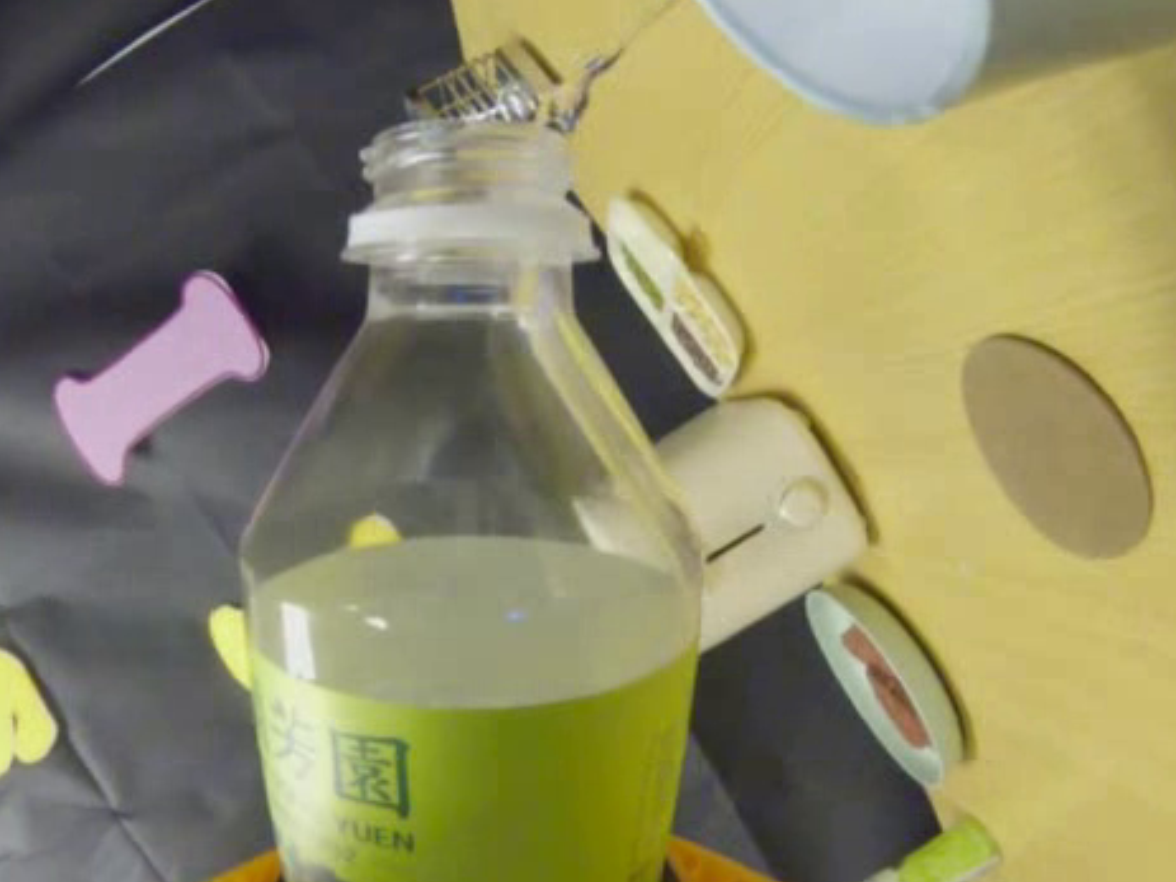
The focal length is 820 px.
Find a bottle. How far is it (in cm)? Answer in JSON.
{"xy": [473, 568], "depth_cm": 8.7}
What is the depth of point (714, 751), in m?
0.822
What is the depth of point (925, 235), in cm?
30.6
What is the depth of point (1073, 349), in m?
0.251
